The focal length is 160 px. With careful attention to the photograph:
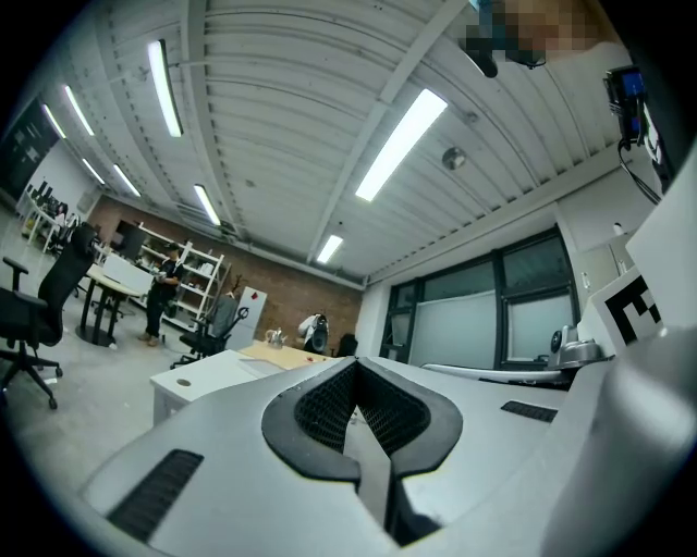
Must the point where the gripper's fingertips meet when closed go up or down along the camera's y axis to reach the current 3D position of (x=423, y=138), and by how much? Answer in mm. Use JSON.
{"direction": "up", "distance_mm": 1326}

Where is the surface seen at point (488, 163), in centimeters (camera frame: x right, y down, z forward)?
(134.0, -111.7, 116.4)

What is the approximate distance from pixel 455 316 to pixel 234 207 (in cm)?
450.6

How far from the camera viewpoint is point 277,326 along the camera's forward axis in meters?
3.822

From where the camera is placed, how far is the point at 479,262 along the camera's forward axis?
2185mm

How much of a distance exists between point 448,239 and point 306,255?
11.012ft

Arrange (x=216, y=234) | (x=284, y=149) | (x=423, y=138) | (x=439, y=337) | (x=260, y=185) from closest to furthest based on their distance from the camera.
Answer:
(x=423, y=138)
(x=284, y=149)
(x=260, y=185)
(x=439, y=337)
(x=216, y=234)

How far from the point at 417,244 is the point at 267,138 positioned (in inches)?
106.47

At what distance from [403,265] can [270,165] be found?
113.20 inches

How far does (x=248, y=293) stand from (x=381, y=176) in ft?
11.163

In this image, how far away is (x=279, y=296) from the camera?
4.026m

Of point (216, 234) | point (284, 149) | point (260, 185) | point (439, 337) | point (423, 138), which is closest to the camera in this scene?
point (423, 138)

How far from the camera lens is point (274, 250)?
4314 millimetres

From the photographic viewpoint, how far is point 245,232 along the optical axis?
3696mm

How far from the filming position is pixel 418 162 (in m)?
1.441

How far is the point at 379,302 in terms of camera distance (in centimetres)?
390.2

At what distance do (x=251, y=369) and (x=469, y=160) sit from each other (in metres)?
2.412

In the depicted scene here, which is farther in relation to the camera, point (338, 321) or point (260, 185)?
point (338, 321)

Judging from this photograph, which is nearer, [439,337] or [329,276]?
[439,337]

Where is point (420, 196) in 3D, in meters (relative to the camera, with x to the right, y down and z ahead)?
(0.837, -0.987, 1.837)

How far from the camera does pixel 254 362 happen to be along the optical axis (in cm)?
87.9

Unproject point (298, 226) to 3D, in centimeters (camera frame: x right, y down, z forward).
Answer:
(-106.0, -97.1, 308.0)

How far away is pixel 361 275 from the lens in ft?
15.754

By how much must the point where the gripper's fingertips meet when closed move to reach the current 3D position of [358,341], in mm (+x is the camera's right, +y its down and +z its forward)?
(147, 1672, 4083)

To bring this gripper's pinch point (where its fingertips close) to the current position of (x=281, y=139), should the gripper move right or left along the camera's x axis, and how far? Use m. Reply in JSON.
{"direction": "left", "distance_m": 0.808}

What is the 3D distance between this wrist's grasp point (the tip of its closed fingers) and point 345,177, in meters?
1.954

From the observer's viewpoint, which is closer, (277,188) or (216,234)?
(277,188)
